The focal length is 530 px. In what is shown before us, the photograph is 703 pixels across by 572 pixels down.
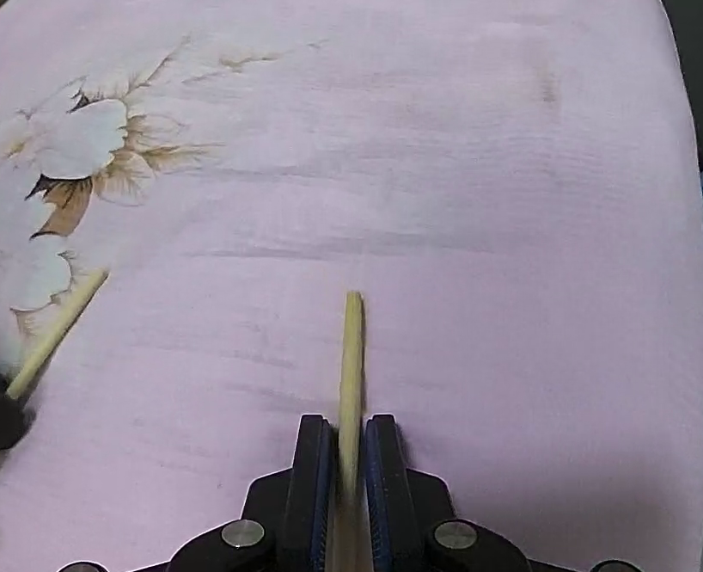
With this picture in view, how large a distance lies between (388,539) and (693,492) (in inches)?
3.39

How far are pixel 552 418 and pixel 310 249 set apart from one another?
0.276 ft

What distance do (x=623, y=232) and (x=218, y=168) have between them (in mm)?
140

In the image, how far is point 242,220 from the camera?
0.169 m

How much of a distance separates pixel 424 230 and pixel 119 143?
13.3 cm

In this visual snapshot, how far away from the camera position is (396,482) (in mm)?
94

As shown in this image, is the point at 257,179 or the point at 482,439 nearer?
the point at 482,439

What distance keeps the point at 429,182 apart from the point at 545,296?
5.4 centimetres

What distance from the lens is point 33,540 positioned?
11.7 cm

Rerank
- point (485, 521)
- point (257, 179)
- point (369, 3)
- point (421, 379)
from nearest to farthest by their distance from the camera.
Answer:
point (485, 521), point (421, 379), point (257, 179), point (369, 3)

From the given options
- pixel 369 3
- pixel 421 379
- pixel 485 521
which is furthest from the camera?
pixel 369 3

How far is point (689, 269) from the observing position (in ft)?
0.463

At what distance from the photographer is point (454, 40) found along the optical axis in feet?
0.713

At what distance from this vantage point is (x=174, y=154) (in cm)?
19.3

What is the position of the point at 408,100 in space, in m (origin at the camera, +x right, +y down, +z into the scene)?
(0.022, -0.072, 0.195)

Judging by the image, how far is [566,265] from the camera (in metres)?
0.144

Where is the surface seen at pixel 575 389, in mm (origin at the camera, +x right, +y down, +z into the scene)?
(57, 26, 124)

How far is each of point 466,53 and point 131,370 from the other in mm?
182

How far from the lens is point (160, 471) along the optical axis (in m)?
0.125

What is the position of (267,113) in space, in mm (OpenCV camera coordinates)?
(-33, -68, 199)

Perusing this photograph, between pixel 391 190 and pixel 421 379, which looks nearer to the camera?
pixel 421 379

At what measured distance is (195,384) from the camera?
0.452 ft

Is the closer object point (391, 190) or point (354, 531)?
point (354, 531)
